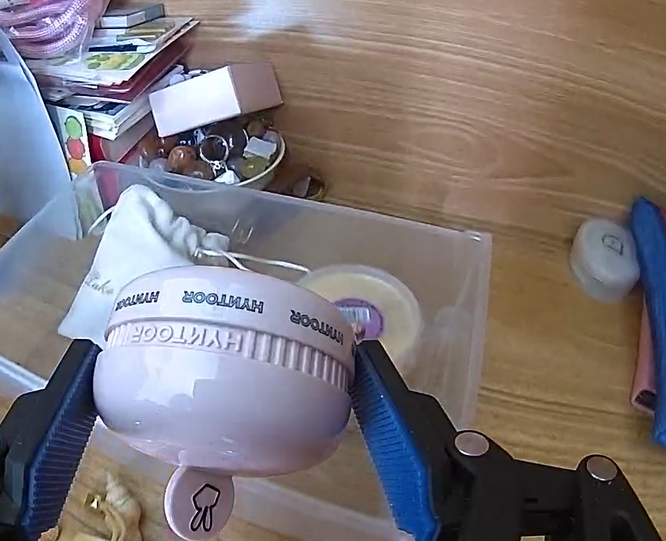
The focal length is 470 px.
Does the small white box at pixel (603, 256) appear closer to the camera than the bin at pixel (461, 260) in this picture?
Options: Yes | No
No
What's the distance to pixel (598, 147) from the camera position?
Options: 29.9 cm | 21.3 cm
29.9 cm
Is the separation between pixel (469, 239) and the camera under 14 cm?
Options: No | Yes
No
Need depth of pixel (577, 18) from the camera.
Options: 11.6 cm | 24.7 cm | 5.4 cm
24.7 cm
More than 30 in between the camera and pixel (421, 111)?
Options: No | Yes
No
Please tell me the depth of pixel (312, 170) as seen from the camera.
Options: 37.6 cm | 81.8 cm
37.6 cm
